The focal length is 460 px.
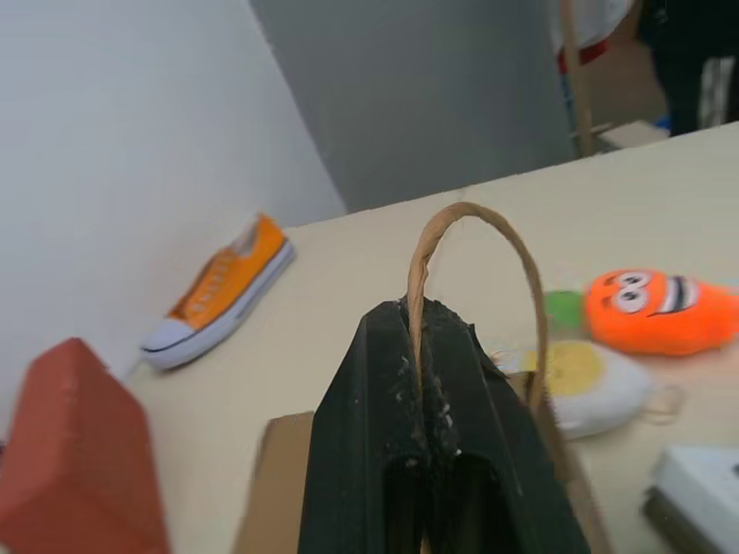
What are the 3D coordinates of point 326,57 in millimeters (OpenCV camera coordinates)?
(-87, -434, 883)

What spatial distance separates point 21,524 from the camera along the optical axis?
268mm

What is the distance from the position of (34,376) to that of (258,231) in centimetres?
33.2

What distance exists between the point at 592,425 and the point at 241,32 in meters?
0.851

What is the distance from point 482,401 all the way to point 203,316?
0.533 m

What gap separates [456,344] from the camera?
72 millimetres

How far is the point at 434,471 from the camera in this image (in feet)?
0.189

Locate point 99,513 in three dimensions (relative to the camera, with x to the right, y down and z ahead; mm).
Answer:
(-175, 151, 290)

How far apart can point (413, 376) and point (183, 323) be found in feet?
1.736

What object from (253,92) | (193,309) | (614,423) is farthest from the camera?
(253,92)

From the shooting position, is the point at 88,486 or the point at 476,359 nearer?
the point at 476,359

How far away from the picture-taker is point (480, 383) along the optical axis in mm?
65

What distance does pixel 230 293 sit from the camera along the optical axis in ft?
1.910

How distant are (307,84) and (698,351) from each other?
82.9 centimetres

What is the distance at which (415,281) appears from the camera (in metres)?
0.086

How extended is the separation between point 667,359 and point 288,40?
846 mm

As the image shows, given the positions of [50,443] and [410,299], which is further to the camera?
[50,443]

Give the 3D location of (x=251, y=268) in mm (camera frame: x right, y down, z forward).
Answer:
(-163, -15, 622)

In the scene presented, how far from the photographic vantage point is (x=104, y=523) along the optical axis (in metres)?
0.293

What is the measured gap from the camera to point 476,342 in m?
0.076

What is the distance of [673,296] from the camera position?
28.3 cm

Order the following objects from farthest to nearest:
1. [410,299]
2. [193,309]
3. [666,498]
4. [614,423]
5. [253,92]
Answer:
[253,92] → [193,309] → [614,423] → [666,498] → [410,299]

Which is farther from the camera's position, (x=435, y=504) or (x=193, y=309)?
(x=193, y=309)
